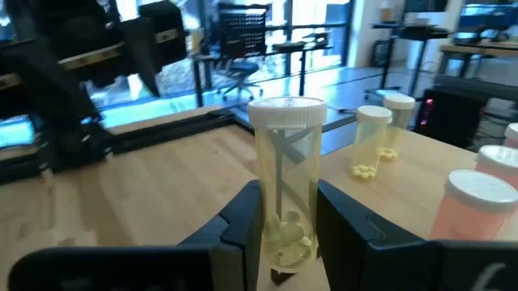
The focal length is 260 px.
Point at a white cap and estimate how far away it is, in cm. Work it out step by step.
Position in the image: (283, 112)
Edges: (248, 113), (326, 113)
Size in pixels = 326 − 248 = 78 px
Real size ≈ 2.5 cm
Distance = focal length × real size / size in pixels = 260 × 2.5 / 78 = 8.3 cm
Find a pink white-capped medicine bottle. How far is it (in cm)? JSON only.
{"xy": [497, 158], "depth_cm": 14.5}
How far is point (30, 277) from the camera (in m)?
0.04
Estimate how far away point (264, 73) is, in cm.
396.1
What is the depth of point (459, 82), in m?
2.39
